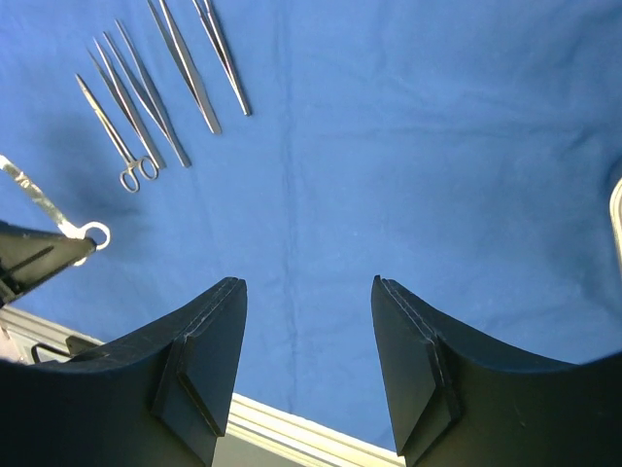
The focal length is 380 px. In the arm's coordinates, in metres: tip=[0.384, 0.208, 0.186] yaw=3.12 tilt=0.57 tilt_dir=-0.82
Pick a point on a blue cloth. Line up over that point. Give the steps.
Blue cloth: pixel (429, 145)
Spot straight below the gripper: (396, 163)
Error right in the image ≈ 0.022 m
Error up in the image ≈ 0.016 m
Image right, in the arm's axes = (cos(yaw), sin(yaw)) = (cos(3.12), sin(3.12)) = (-1.000, 0.022)
Image up, in the arm's axes = (-sin(yaw), cos(yaw)) = (-0.022, -1.000)
Move = error right × image right + error up × image up = 0.022 × (-1.000, 0.022) + 0.016 × (-0.022, -1.000) = (-0.022, -0.016) m
Goal = tip + move = (0.384, 0.208) + (-0.022, -0.016) = (0.362, 0.192) m
Distance to move = √((-0.022)² + (-0.016)²) = 0.027 m
Lined up before moving (within 0.02 m)? 0.027 ≥ 0.02, so no
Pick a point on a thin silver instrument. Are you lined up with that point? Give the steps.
Thin silver instrument: pixel (173, 39)
Spot straight below the gripper: (396, 163)
Error right in the image ≈ -0.196 m
Error up in the image ≈ 0.084 m
Image right, in the arm's axes = (cos(yaw), sin(yaw)) = (cos(3.12), sin(3.12)) = (-1.000, 0.022)
Image up, in the arm's axes = (-sin(yaw), cos(yaw)) = (-0.022, -1.000)
Move = error right × image right + error up × image up = -0.196 × (-1.000, 0.022) + 0.084 × (-0.022, -1.000) = (0.194, -0.088) m
Goal = tip + move = (0.384, 0.208) + (0.194, -0.088) = (0.578, 0.120) m
Distance to move = √(0.194² + (-0.088)²) = 0.213 m
Lined up (within 0.02 m)? 0.213 ≥ 0.02, so no
